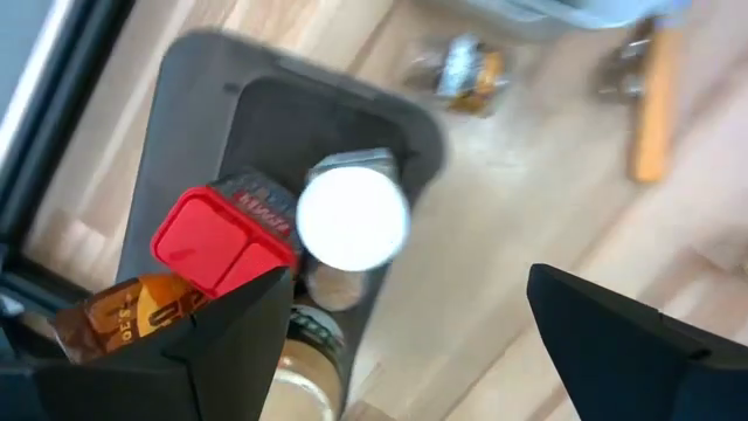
In the wrist camera view, aligning the jaws with the white-capped bottle at [353, 216] takes a move of 0.02 metres to the left and 0.00 metres up.
In gripper coordinates, the offset from the fingertips to the dark grey bin at [223, 94] is 0.11 metres to the left, 0.04 metres up and 0.16 metres forward.
From where the picture was taken, the red-capped jar at [219, 241] is about 0.18 metres away.
